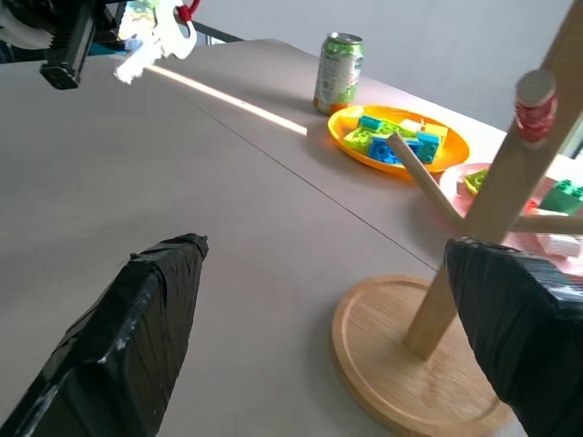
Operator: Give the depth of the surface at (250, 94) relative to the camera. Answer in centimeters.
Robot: 61.1 centimeters or so.
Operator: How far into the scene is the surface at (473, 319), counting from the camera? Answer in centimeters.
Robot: Its depth is about 8.5 centimeters.
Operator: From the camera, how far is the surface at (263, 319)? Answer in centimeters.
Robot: About 26.2 centimeters from the camera.
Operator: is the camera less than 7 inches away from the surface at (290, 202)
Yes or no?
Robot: no
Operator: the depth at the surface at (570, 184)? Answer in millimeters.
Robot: 380 millimeters from the camera.
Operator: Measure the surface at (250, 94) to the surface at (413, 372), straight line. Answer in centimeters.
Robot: I'd say 51.5 centimeters.
